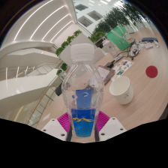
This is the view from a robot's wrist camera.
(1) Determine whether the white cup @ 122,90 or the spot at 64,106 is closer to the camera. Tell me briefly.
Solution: Looks like the white cup @ 122,90.
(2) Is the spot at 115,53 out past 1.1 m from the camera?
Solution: nope
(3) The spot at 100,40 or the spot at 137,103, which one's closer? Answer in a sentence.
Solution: Pretty sure it's the spot at 137,103.
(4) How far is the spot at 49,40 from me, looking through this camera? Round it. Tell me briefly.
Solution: About 5.22 m.
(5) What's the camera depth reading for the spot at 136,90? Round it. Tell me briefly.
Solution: 0.22 m.
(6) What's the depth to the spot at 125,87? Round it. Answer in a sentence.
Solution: It's about 0.22 m away.
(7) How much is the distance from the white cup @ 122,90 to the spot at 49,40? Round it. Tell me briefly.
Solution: About 8.08 m, straight-line.
